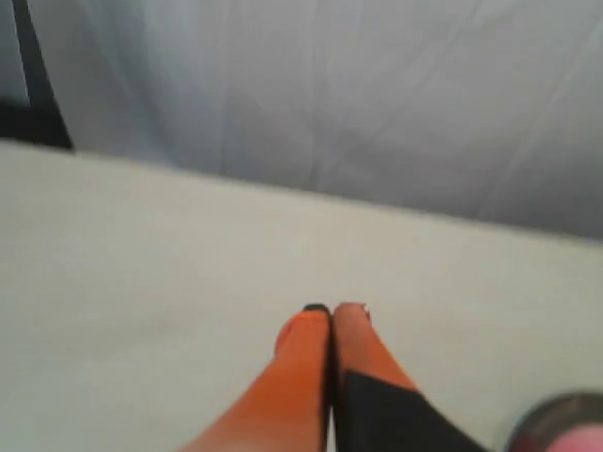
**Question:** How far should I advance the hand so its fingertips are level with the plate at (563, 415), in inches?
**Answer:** 10.1 in

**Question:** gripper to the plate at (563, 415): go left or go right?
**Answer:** right

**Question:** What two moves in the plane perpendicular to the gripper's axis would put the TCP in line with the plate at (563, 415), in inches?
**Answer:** right 8.0 in / down 10.2 in

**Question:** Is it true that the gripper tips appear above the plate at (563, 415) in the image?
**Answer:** yes

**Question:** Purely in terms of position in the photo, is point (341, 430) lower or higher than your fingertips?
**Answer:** lower

